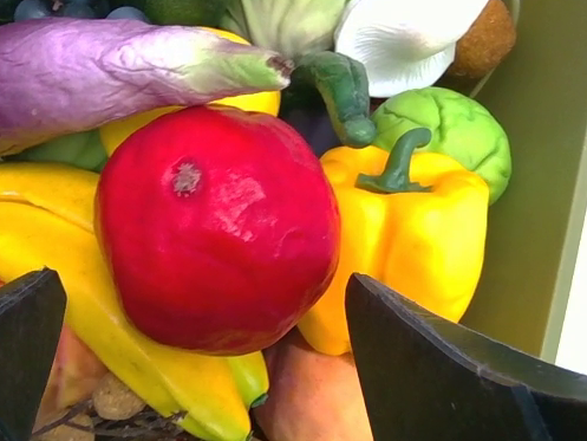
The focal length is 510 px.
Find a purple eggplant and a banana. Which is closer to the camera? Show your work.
Purple eggplant: pixel (64, 77), depth ≈ 14.5 cm
Banana: pixel (6, 214), depth ≈ 18.6 cm
Depths: 14.5 < 18.6
Closer to the camera: purple eggplant
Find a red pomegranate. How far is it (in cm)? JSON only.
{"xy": [219, 231], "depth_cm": 12.0}
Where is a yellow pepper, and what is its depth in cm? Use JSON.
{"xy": [408, 231], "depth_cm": 16.3}
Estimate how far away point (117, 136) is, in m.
0.201
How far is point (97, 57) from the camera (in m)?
0.138
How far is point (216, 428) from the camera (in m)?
0.166
